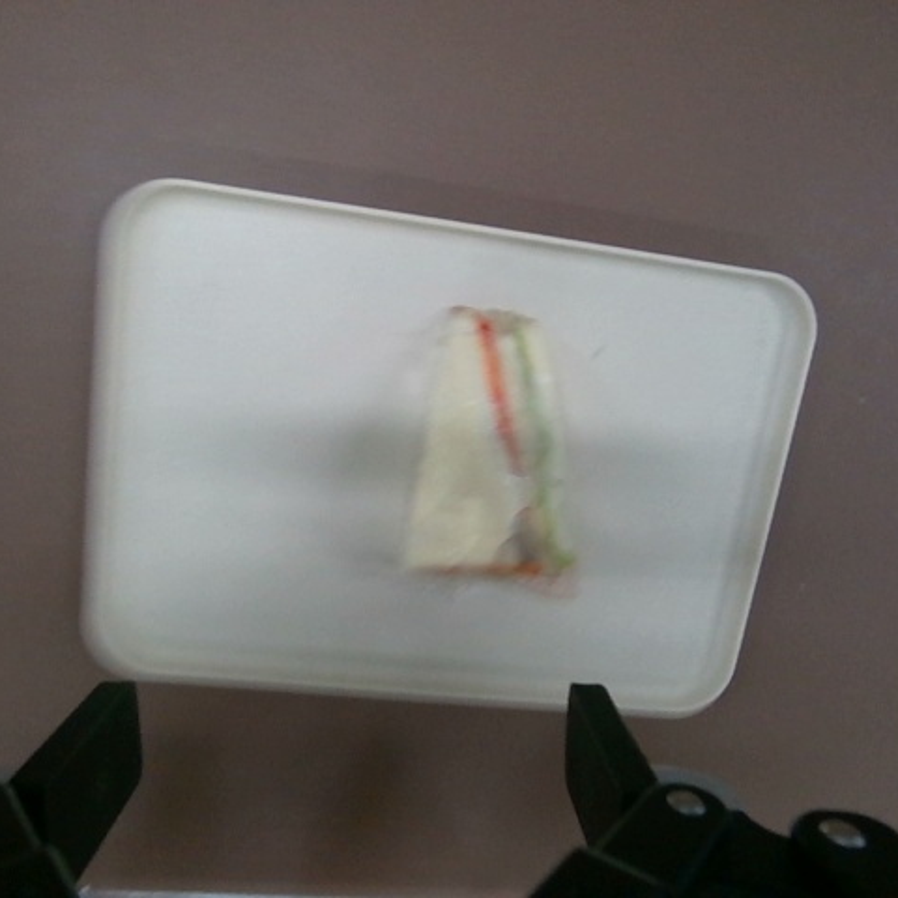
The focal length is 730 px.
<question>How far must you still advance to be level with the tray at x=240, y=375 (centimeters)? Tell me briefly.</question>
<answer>The approach depth from the fingertips to the tray at x=240, y=375 is about 23.1 cm.</answer>
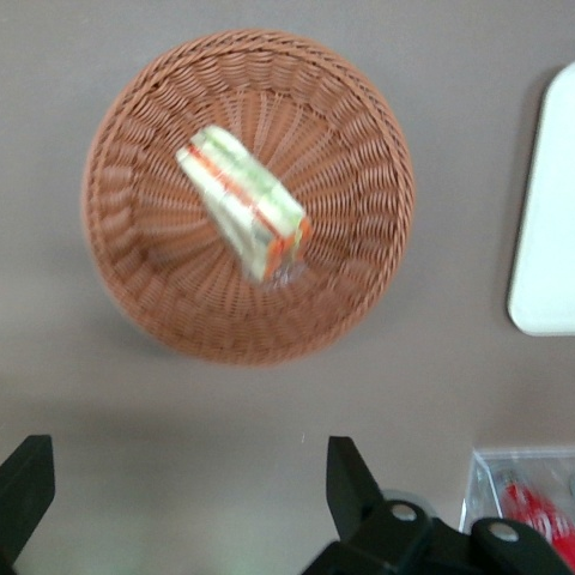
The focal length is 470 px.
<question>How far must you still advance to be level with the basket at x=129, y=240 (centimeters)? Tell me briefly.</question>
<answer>The approach depth from the fingertips to the basket at x=129, y=240 is about 29.8 cm.</answer>
